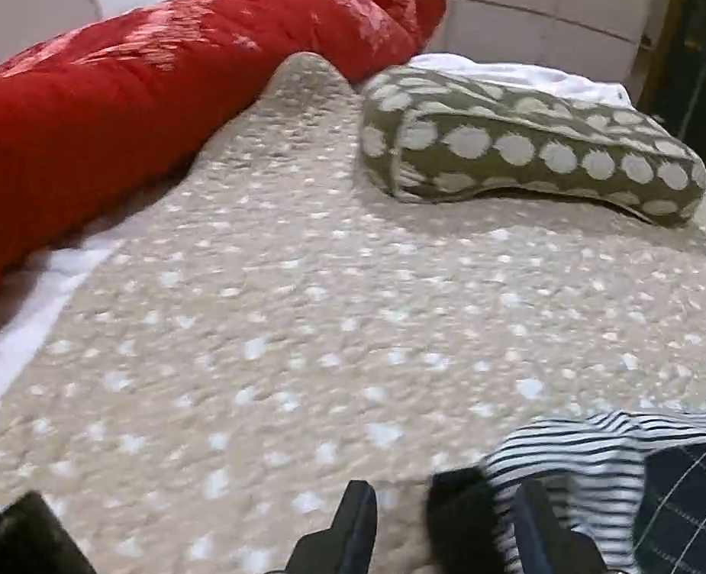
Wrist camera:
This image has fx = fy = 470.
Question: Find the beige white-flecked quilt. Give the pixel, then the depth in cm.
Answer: <312, 346>, 29 centimeters

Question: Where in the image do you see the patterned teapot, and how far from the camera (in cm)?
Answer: The camera can't see the patterned teapot from here.

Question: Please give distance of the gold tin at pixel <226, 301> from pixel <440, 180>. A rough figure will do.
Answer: I can't tell, because I don't see any gold tin.

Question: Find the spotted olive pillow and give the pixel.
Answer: <526, 156>

